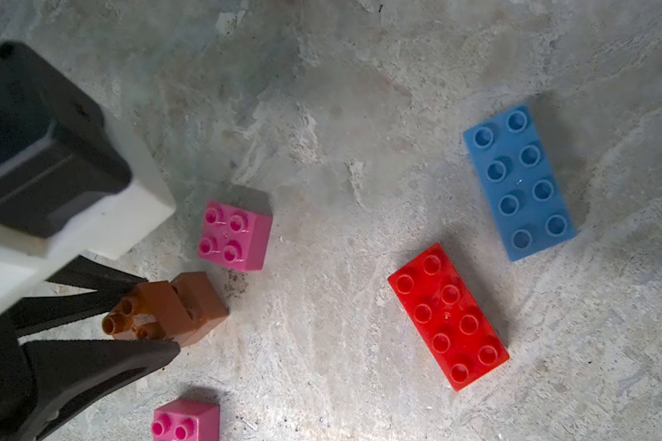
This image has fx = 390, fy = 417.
Figure out the length of the light blue brick at <505, 145>. (in cm) Answer in a sentence.

My estimate is 6.1 cm.

Say the depth of the light blue brick at <505, 145>. (in cm) Answer in a sentence.

It's roughly 18.2 cm from the lens.

